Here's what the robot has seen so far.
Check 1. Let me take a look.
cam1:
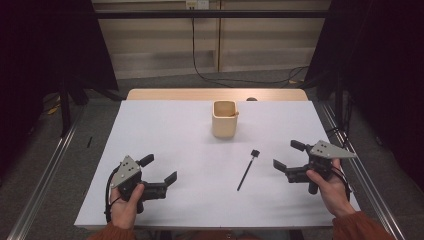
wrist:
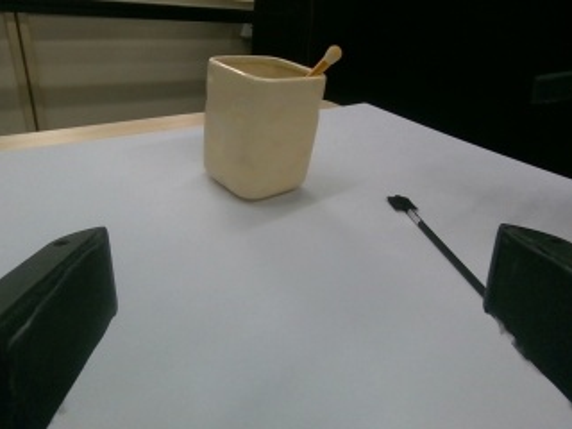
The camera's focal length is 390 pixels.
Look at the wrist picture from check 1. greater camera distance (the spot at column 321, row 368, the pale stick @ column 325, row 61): the pale stick @ column 325, row 61
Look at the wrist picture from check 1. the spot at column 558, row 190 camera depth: 489 mm
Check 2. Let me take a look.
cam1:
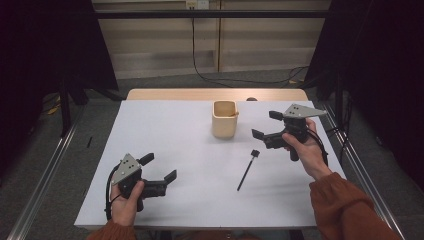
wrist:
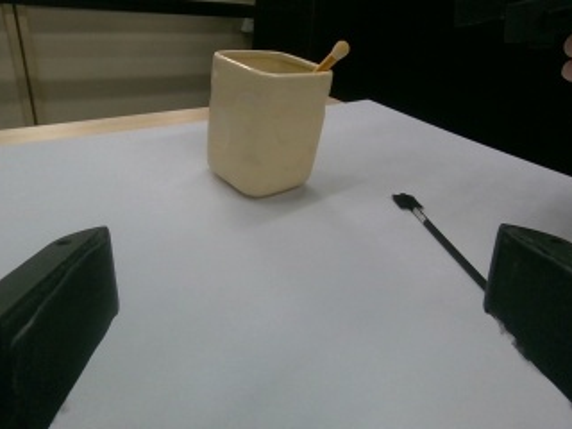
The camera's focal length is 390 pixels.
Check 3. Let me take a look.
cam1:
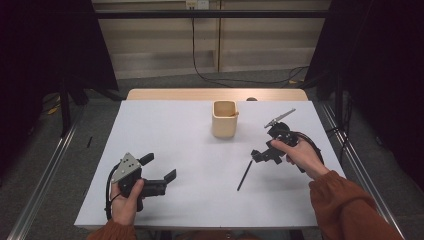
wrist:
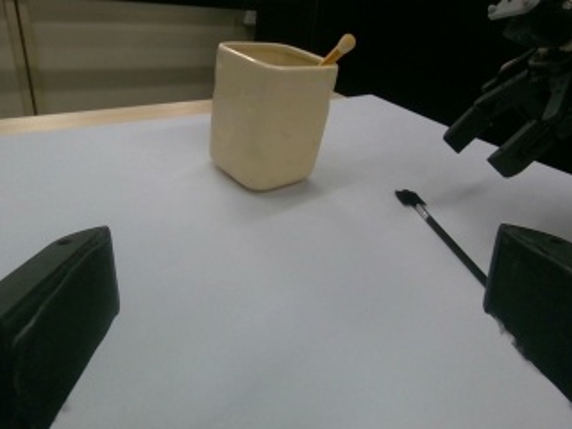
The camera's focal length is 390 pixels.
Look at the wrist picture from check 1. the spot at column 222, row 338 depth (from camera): 217 mm
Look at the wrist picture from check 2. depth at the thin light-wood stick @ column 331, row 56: 323 mm
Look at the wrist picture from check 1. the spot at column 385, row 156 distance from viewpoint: 504 mm
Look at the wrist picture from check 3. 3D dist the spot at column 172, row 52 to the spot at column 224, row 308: 1604 mm
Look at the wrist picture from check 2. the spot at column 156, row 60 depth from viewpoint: 1549 mm
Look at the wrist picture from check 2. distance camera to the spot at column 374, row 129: 570 mm
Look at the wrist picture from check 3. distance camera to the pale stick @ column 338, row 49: 318 mm
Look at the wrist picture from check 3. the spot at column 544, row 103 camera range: 341 mm
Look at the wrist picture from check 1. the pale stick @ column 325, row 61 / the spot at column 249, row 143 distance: 95 mm
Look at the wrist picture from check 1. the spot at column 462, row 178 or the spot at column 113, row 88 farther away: the spot at column 113, row 88
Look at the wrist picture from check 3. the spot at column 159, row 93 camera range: 1637 mm
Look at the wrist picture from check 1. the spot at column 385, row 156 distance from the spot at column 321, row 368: 349 mm
